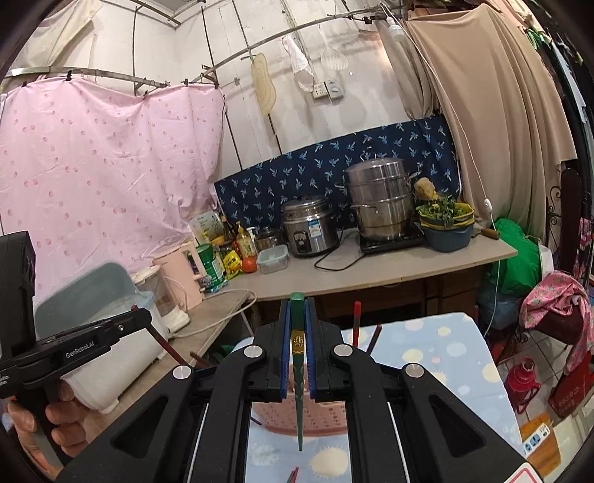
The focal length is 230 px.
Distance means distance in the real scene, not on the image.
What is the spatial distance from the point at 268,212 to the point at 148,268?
82.3 centimetres

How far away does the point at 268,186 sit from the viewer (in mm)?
1308

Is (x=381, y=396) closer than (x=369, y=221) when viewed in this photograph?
Yes

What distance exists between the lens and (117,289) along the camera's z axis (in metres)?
0.588

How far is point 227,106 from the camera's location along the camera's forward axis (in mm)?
1262

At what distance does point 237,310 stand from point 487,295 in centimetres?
108.4

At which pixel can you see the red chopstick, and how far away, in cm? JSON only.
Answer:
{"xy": [356, 323], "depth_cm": 28.9}

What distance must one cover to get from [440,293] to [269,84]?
1251 mm

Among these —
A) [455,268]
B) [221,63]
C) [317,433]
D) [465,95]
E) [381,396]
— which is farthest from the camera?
[221,63]

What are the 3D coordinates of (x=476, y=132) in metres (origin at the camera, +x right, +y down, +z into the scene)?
(0.869, -0.574, 0.761)

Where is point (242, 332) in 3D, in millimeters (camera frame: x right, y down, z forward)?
(-236, 350, 910)

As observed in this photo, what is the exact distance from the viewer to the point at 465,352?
0.362 metres

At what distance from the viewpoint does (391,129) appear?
3.373 ft

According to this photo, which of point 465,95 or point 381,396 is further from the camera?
point 465,95

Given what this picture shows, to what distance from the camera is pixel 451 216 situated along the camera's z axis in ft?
2.180

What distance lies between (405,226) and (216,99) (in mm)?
1326

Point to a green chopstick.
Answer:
(299,389)

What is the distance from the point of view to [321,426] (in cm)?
30.4

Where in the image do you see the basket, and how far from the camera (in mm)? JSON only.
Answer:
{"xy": [319, 412], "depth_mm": 289}

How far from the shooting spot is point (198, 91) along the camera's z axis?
41.47 inches

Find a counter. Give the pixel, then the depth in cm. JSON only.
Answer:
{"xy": [390, 268], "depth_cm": 77.9}
